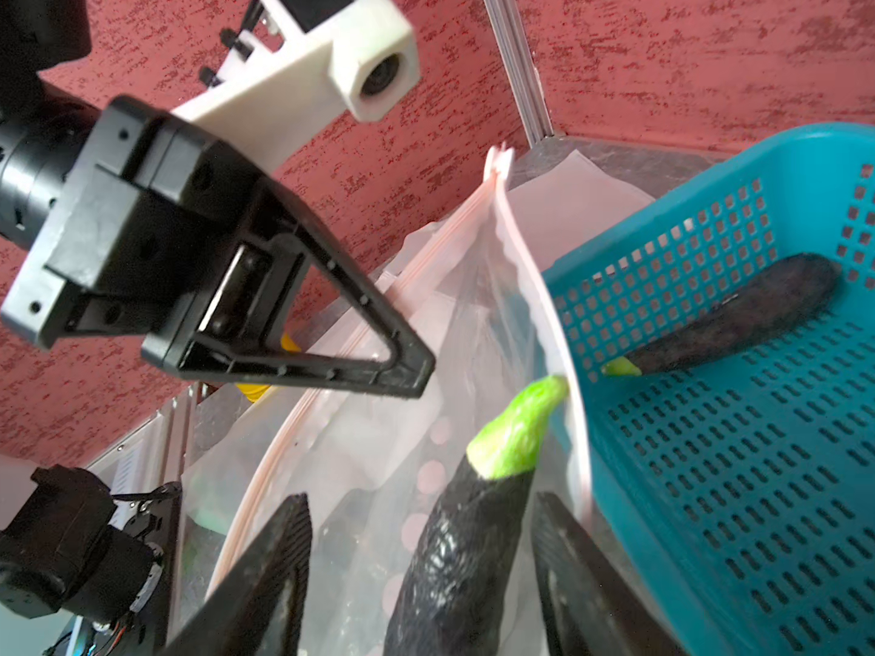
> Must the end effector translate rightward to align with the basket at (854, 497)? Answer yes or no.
Yes
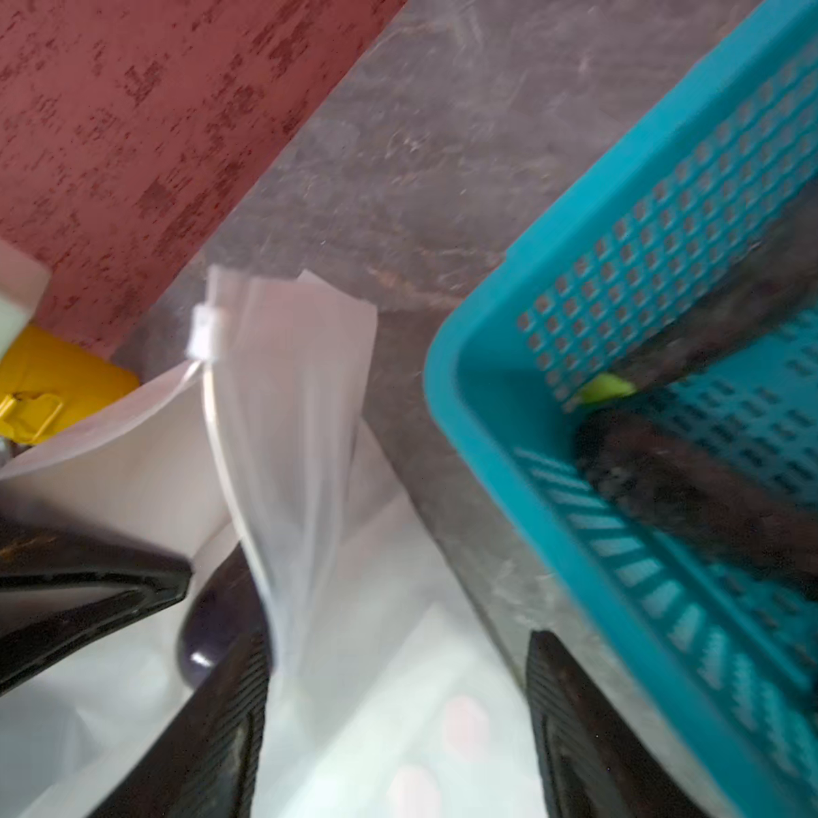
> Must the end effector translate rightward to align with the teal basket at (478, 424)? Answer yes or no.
Yes
